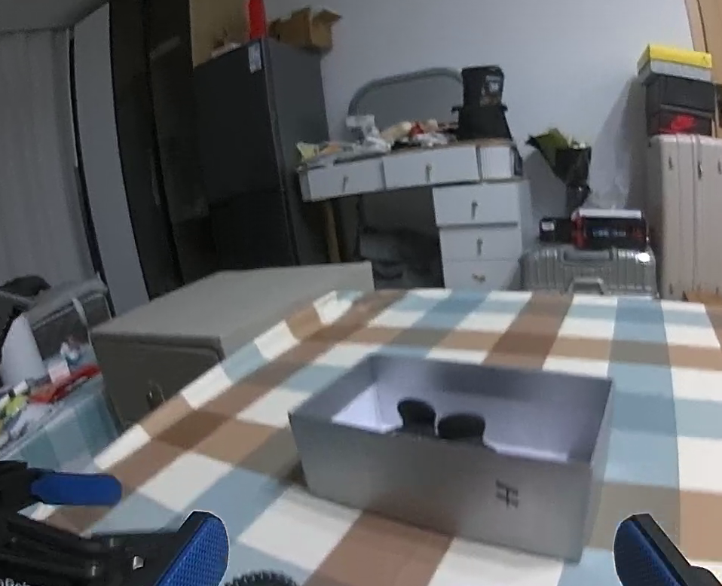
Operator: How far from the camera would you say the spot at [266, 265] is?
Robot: about 227.0 cm
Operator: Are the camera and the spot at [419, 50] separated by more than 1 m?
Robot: yep
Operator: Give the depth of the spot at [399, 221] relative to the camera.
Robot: about 233.9 cm
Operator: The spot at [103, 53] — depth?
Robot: about 247.2 cm
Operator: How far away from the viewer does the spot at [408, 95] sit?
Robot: about 212.6 cm
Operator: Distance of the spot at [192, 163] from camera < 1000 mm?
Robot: nope
